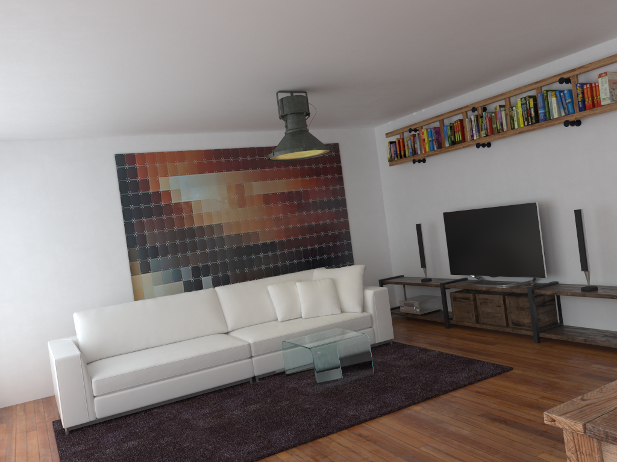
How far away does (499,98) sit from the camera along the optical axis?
5149 mm

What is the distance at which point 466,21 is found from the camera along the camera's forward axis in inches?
135

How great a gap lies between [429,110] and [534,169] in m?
1.58

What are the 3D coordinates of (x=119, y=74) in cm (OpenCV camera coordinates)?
(-127, -105, 359)

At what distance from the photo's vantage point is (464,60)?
436 cm

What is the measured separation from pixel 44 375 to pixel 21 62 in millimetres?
3257

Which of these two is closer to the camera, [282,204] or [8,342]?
[8,342]

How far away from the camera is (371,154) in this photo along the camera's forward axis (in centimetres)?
715

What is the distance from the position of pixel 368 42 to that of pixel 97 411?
11.0ft

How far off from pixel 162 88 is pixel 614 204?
378cm

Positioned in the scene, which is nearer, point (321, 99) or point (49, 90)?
point (49, 90)

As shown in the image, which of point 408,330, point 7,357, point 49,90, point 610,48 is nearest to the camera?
point 49,90

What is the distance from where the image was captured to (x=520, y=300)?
5.05 m

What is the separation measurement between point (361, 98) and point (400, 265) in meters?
2.58

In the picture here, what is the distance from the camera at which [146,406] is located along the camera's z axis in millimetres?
4251

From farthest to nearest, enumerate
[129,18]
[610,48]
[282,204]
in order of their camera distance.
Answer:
[282,204], [610,48], [129,18]

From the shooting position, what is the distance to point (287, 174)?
652 centimetres

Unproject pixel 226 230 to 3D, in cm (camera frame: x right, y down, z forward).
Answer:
(-94, -1, 612)

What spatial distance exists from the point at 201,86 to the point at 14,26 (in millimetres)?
1633

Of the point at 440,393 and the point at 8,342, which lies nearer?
the point at 440,393

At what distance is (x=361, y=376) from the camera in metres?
4.43

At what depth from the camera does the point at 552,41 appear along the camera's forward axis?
4.14m

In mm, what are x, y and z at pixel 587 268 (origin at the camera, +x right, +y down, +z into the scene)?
(2315, 313, 4439)
